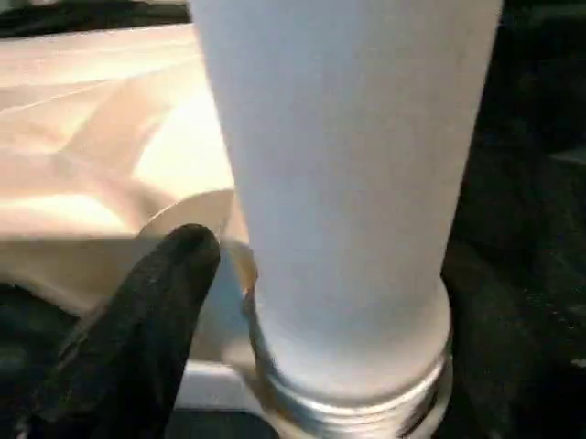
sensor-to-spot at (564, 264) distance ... 6.5 inches
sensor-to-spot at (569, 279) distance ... 6.3 inches
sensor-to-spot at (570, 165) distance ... 8.5 inches
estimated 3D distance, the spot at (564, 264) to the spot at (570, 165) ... 3.4 inches
